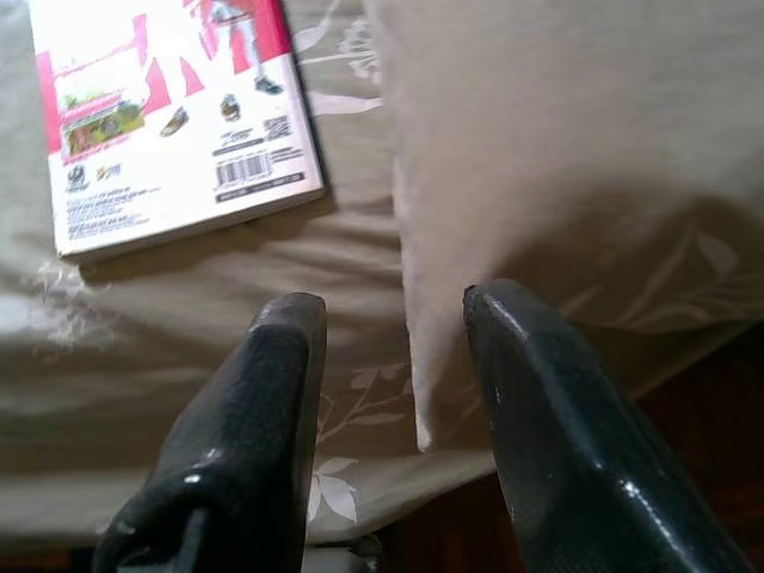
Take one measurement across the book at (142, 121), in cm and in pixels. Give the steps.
Physical span ~ 15.6 cm
Opposite edges: (46, 132), (303, 104)
Apparent span = sqrt((303 - 46)**2 + (132 - 104)**2) = 259 px
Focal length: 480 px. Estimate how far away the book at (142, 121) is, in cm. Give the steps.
Distance from the camera = focal length * physical span / apparent span = 480 * 15.6 / 259 = 28.9 cm
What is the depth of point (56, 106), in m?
0.289
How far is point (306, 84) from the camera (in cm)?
27.4
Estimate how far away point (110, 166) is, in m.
0.276
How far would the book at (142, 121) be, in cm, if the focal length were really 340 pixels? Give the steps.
Distance from the camera = focal length * physical span / apparent span = 340 * 15.6 / 259 = 20.5 cm
